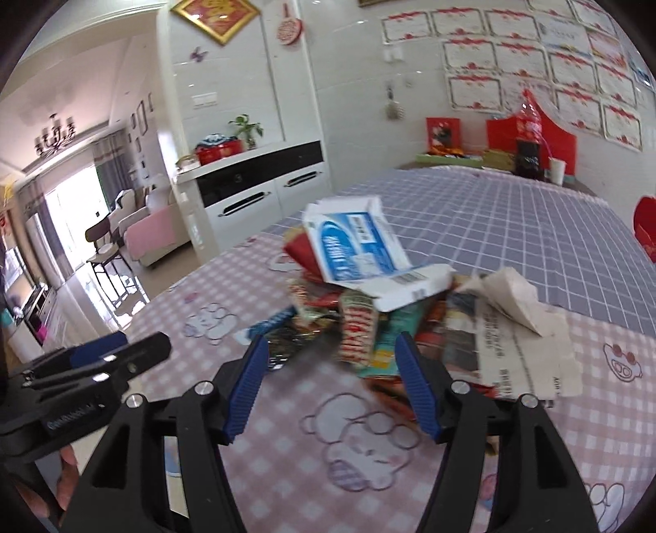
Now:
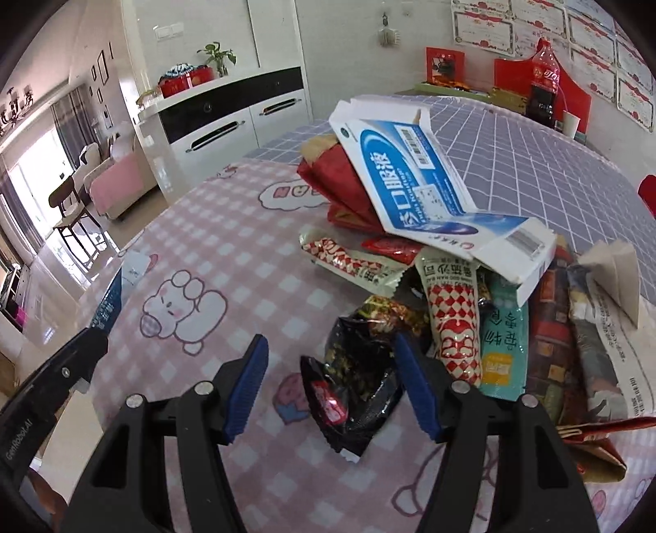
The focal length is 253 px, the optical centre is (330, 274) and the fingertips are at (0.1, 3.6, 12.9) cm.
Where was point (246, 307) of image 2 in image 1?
[247, 323]
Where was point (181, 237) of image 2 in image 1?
[214, 284]
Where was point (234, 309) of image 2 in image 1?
[241, 324]
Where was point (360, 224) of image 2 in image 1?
[318, 279]
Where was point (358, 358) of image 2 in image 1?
[293, 351]
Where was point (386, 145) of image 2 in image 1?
[338, 230]
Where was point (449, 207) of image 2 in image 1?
[381, 266]
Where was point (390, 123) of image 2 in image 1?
[344, 214]
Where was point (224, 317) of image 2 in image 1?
[235, 328]
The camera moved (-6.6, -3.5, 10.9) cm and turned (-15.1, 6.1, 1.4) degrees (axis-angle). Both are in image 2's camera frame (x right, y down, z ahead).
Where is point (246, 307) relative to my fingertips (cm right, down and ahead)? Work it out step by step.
Match in image 1: (247, 323)
Lens distortion: small
Corrected for the turn = (247, 323) rotated by (15.1, -6.1, -1.4) degrees = (218, 259)
Parallax in y = 259 − 307 = -48 px
Pixels from centre = 259 − 274 = -15 px
Depth = (focal length × move down − pixels from centre × move ahead) / parallax = (253 × (-3.5) − (-15) × 10.9) / (-48) = (-885.5 − (-163.5)) / (-48) = -722 / (-48) = 15.0 cm
Right of the camera ≈ -5.2 cm
Down from the camera ≈ 2.1 cm
Offset = (right, down, depth) − fingertips = (-5.2, 2.1, 15.0) − (0.1, 3.6, 12.9) = (-5.3, -1.5, 2.1) cm
If I closed now, would that point be between the fingertips? no
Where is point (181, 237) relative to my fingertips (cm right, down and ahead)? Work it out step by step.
Match in image 1: (214, 284)
Lens distortion: too large to triangulate
Depth ≈ 21.7 cm
Right of the camera ≈ -14.7 cm
Down from the camera ≈ -3.6 cm
Offset = (right, down, depth) − fingertips = (-14.7, -3.6, 21.7) − (0.1, 3.6, 12.9) = (-14.8, -7.2, 8.8) cm
If I closed now, would that point be between the fingertips? no
